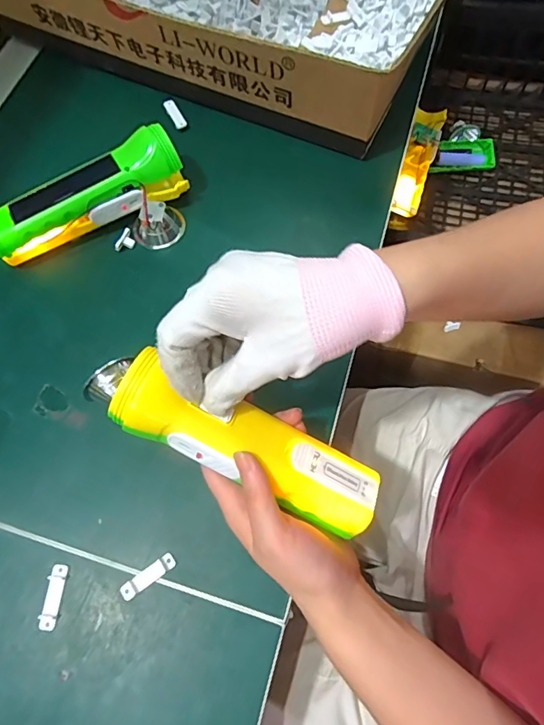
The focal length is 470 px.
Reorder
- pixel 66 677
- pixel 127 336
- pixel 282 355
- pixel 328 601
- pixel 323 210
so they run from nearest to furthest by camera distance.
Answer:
pixel 282 355 → pixel 328 601 → pixel 66 677 → pixel 127 336 → pixel 323 210

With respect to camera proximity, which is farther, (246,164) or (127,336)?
(246,164)

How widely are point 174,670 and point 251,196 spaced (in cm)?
36.8

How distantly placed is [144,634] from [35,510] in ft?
0.365

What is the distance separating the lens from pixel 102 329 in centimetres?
37.5

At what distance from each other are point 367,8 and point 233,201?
0.239m

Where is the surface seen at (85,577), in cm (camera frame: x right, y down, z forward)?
(-12.1, 14.0, 30.5)

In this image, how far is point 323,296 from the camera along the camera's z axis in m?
0.222

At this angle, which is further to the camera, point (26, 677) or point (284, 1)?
point (284, 1)

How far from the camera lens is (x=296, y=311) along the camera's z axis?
220 mm

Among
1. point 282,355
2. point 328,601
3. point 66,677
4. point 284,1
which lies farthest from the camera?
point 284,1

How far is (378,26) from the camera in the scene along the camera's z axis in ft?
1.379

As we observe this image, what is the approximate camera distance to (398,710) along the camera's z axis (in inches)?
9.61

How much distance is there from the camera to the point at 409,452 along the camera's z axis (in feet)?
1.480

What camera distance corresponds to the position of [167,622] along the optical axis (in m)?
0.292

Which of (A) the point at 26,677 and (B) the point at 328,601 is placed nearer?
(B) the point at 328,601

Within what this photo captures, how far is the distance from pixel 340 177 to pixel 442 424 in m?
0.252

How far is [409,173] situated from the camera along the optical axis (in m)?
0.645

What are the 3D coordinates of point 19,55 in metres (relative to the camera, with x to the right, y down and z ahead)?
(-0.272, -0.332, 0.506)

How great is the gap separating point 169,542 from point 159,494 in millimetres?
33

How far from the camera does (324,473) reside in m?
0.275

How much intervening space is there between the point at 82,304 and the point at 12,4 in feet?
1.051

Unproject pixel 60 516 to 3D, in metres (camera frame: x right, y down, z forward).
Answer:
(-0.144, 0.105, 0.319)
